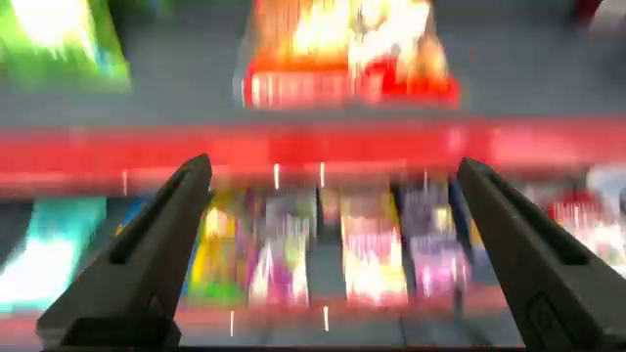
- Which of the two, the shelf located at (313, 152) or the point at (95, 238), is further from the camera?
- the point at (95, 238)
- How far does the camera sit from the point at (494, 153)?
- 254 millimetres
- Please report the distance between the lens and the point at (44, 31).
- 255 millimetres
- Give an estimate of the distance between the shelf located at (313, 152) and the point at (162, 112).
- 119 millimetres
